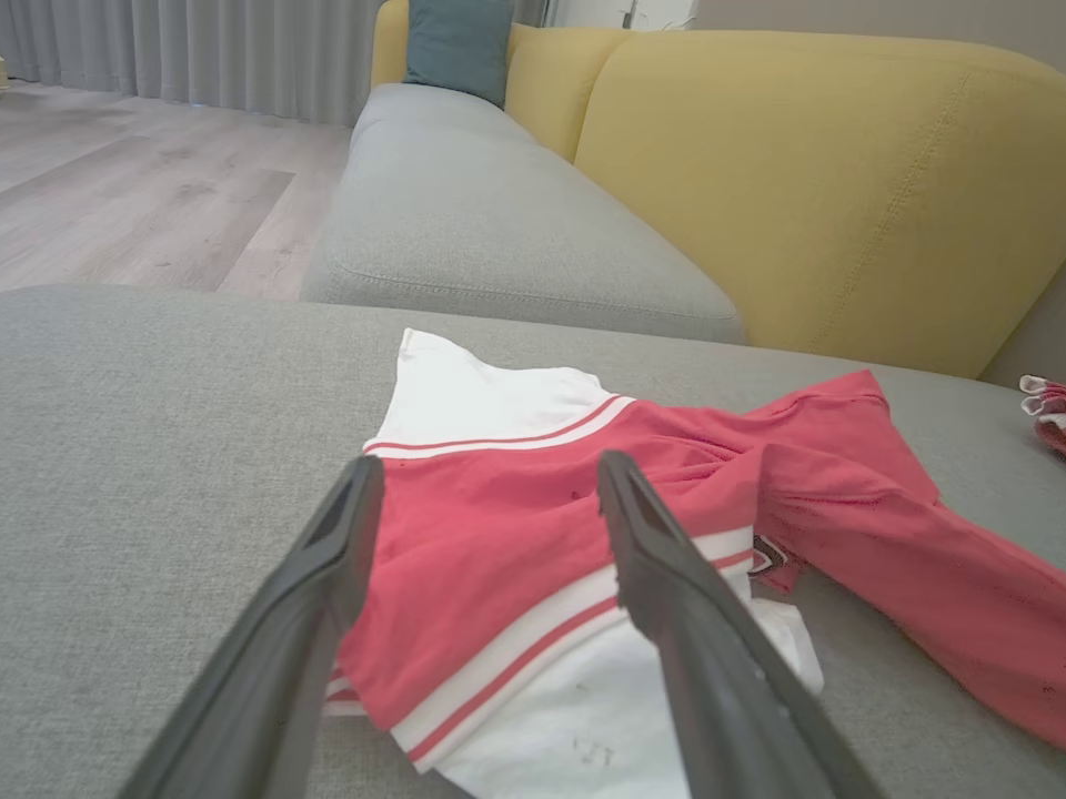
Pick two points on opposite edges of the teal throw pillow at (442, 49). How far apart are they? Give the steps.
Actual span ≈ 42.9 cm
Endpoints: (408, 47), (505, 53)
Span in the image = √((505 − 408)² + (53 − 47)²) = 97 px
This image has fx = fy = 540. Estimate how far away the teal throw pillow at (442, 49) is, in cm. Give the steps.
Depth = focal length × actual span ÷ span in the image = 540 × 42.9 ÷ 97 = 238.8 cm
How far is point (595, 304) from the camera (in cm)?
63.4
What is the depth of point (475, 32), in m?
2.309
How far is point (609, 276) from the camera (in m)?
0.665
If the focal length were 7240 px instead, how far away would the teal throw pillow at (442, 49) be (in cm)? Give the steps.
Depth = focal length × actual span ÷ span in the image = 7240 × 42.9 ÷ 97 = 3202.0 cm
